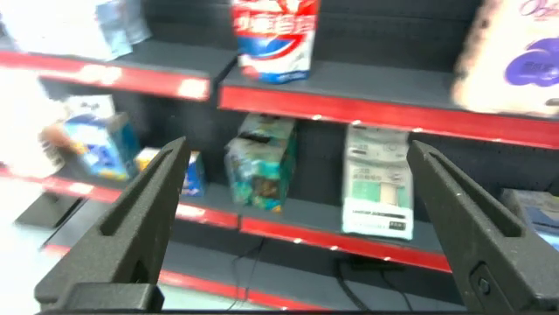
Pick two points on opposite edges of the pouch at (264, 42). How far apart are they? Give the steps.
True span ≈ 13.5 cm
Edge pixels: (238, 42), (313, 42)
Apparent span = 313 − 238 = 75 px
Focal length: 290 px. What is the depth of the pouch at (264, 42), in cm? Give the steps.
Depth = focal length × true span / apparent span = 290 × 13.5 / 75 = 52.2 cm
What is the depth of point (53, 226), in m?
1.221
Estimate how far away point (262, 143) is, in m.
0.699
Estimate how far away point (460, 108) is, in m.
0.460
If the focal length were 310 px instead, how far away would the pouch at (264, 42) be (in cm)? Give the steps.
Depth = focal length × true span / apparent span = 310 × 13.5 / 75 = 55.8 cm
